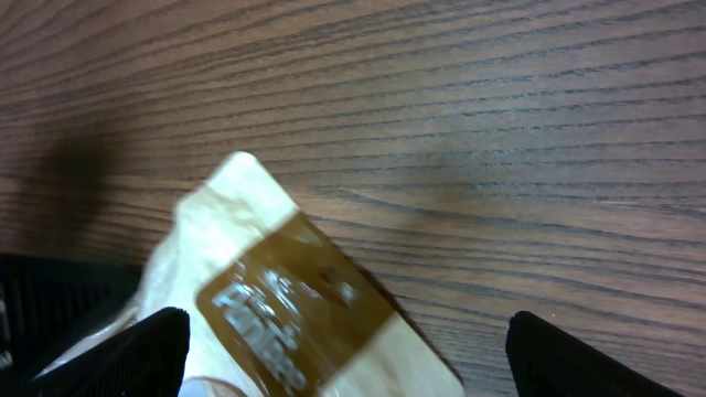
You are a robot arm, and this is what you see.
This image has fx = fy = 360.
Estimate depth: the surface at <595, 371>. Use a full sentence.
From the lens, the surface at <595, 371> is about 63 mm away.
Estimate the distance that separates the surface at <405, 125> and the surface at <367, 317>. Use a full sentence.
The Euclidean distance from the surface at <405, 125> to the surface at <367, 317> measures 90 mm.
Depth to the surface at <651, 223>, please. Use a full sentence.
Along the camera's viewing axis, the surface at <651, 223> is 139 mm out.
